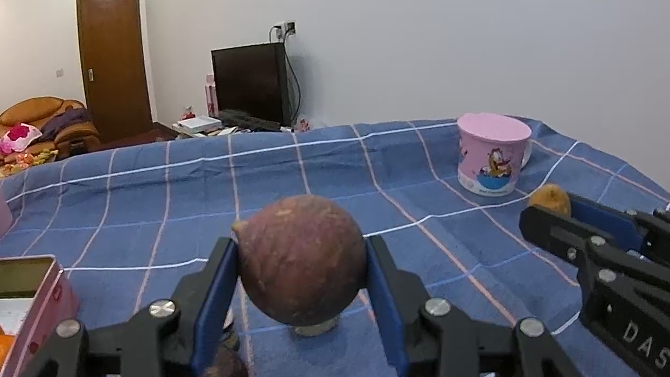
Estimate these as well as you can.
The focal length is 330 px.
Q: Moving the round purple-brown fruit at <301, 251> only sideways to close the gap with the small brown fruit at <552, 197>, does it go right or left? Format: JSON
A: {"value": "right"}
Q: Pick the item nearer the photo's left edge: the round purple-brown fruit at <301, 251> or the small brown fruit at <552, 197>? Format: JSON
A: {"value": "the round purple-brown fruit"}
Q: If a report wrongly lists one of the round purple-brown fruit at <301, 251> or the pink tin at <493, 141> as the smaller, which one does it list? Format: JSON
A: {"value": "the pink tin"}
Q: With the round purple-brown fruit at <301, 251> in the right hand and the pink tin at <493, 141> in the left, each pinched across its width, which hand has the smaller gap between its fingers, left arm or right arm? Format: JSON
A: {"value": "right arm"}
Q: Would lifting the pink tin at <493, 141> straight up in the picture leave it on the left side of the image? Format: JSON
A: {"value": "no"}
